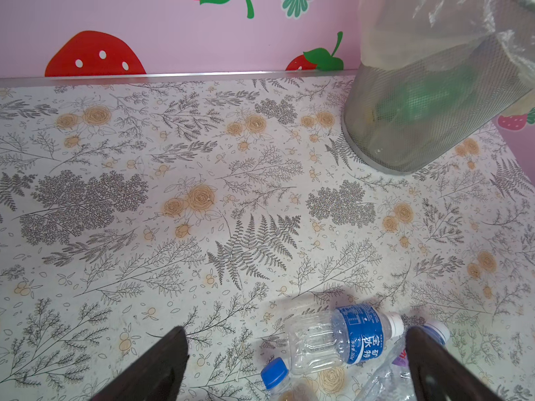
Input: Distance from the jaw tips to the white cap at x=393, y=316 along the approach axis? In centimetres, please. No need to be exact.
Output: 15 cm
Input: Relative to the gripper, is the white cap at x=393, y=316 on the left?
Output: no
Input: lateral offset of the bottle at x=335, y=337 from the gripper fingers? In centimetres, please. No need to be exact.
Output: 4 cm right
